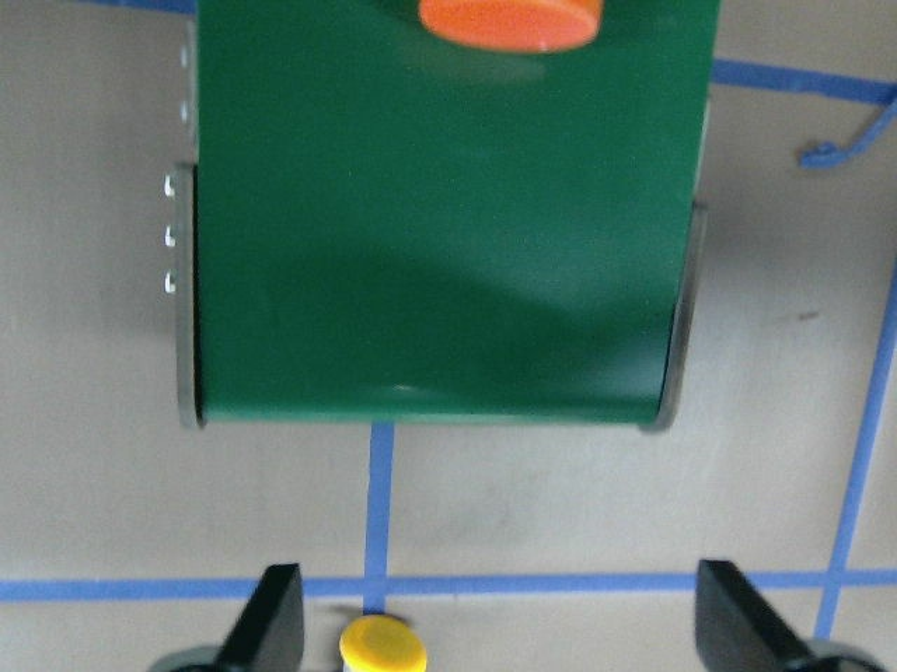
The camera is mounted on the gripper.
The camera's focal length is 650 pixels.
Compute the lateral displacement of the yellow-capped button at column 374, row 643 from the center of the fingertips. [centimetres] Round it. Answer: 5 cm left
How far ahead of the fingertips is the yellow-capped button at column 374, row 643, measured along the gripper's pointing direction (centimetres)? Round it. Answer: 12 cm
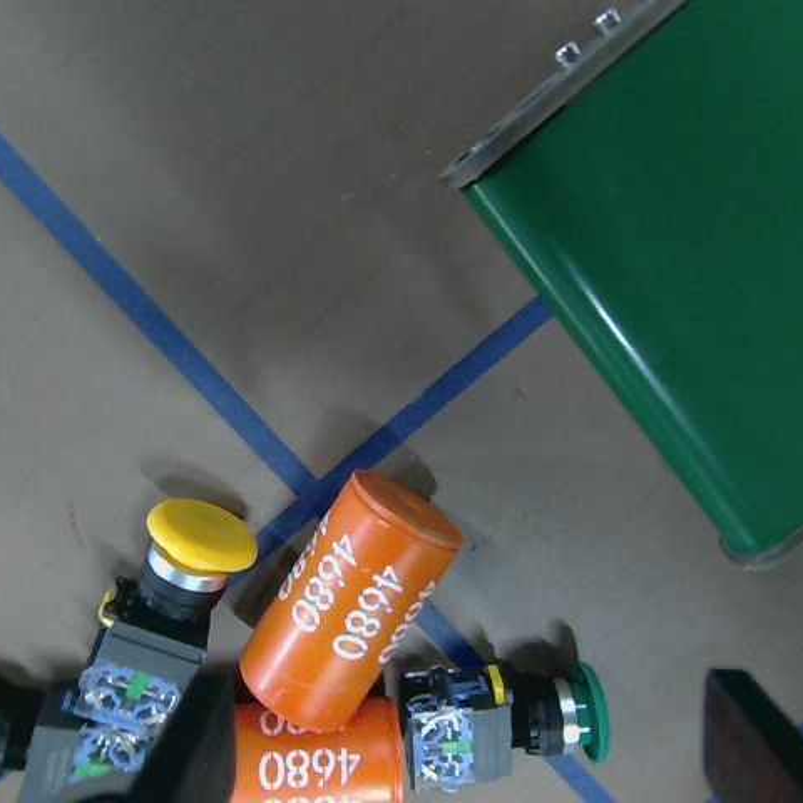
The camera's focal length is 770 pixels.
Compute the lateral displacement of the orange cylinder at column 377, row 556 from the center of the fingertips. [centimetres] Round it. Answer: 2 cm left
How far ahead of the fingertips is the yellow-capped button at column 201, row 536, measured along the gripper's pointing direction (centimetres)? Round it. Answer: 10 cm
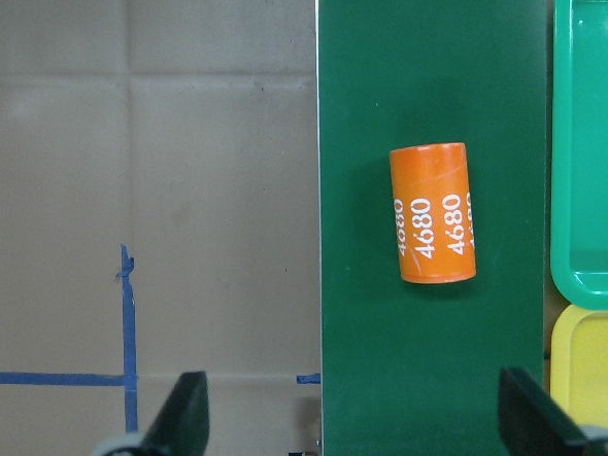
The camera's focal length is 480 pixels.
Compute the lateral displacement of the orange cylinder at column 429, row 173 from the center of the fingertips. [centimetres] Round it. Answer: 6 cm right
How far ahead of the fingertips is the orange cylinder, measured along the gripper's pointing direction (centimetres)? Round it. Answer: 13 cm
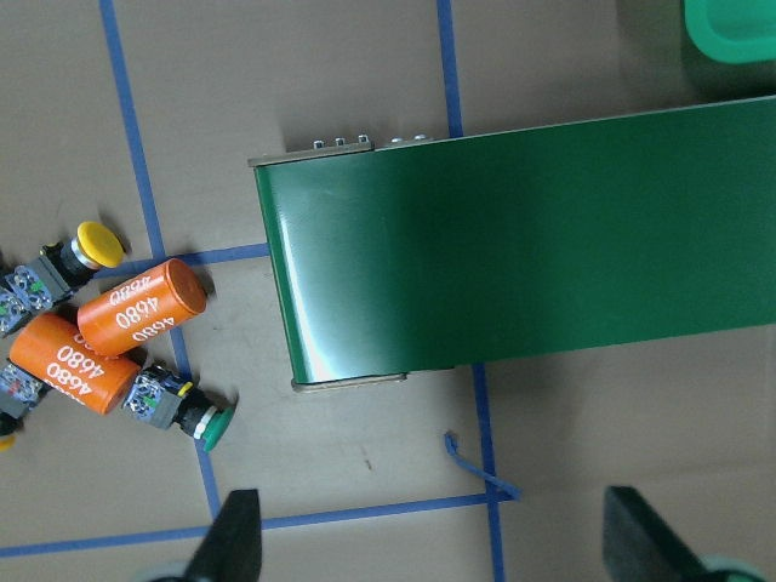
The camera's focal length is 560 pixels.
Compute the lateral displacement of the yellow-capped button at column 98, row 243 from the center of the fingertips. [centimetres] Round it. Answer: 22 cm left
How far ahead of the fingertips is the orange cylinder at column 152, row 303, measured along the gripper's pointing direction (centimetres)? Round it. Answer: 24 cm
